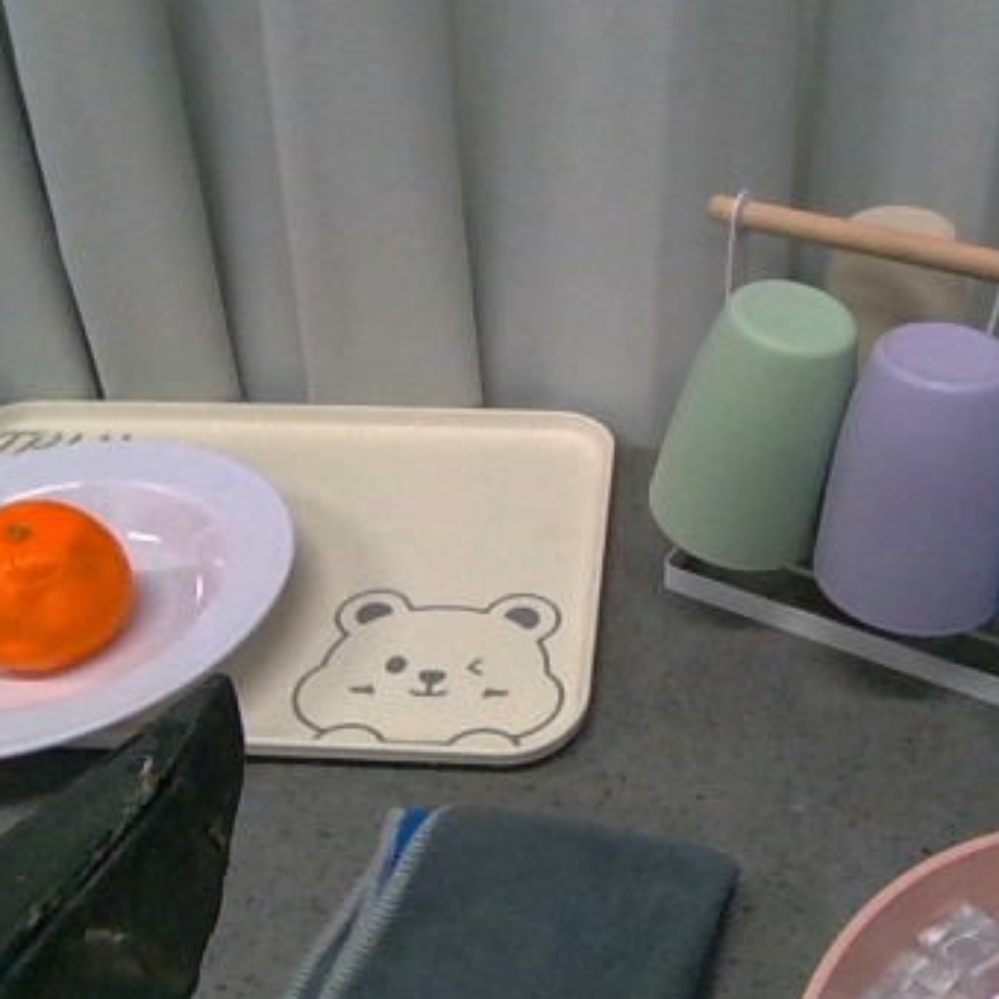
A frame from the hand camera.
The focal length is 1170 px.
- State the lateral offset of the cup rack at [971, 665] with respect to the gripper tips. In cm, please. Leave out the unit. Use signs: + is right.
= +14.9
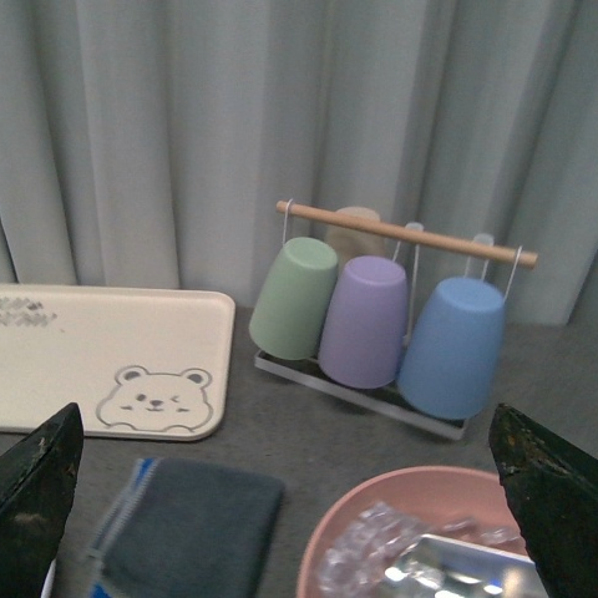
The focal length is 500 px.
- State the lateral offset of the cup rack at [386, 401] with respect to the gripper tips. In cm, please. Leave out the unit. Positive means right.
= +14.3
